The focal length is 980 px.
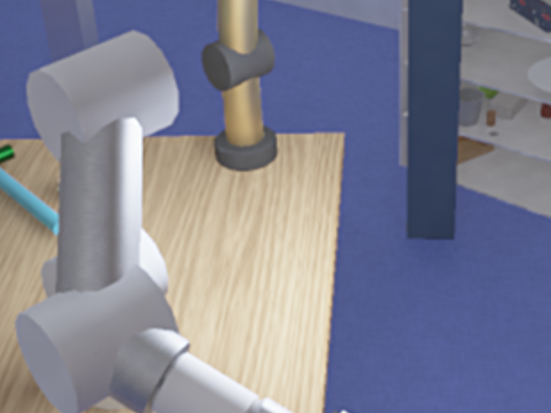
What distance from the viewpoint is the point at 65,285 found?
804 mm

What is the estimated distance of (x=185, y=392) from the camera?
2.558ft

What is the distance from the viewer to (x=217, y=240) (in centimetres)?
135.5

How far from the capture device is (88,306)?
78.1 cm

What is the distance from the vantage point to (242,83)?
144.2cm

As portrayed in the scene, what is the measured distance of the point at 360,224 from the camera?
288.6 cm

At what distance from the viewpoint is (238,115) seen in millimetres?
1471

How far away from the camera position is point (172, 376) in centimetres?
78.3
